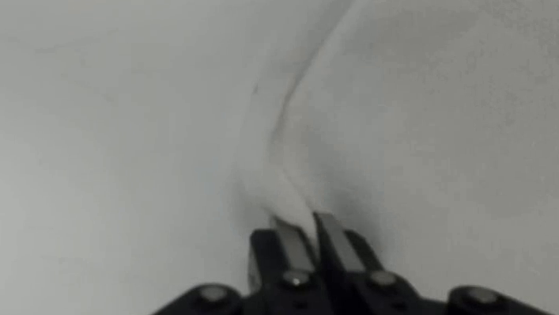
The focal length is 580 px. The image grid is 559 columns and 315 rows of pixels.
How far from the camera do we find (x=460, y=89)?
0.171m

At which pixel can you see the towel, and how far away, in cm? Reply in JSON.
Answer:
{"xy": [510, 126], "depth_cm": 17.1}

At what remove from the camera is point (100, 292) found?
0.591 feet

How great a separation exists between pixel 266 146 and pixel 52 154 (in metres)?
0.069

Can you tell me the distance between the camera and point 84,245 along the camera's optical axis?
18.0 cm

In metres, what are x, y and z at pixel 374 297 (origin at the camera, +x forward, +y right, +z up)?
(0.127, 0.020, -0.030)

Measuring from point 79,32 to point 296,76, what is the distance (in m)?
0.070

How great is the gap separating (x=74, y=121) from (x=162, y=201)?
0.126 ft

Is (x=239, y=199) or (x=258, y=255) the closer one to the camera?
(x=258, y=255)

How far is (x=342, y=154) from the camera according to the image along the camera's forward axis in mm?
173

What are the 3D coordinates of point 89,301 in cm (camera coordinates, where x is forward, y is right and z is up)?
(18.1, -6.2, -4.7)

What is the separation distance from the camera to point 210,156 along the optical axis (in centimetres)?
17.8

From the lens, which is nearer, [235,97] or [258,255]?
[258,255]

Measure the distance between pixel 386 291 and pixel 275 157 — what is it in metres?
0.060

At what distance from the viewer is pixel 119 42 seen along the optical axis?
0.585 ft

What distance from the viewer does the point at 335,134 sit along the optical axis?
173 millimetres

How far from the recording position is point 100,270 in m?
0.180
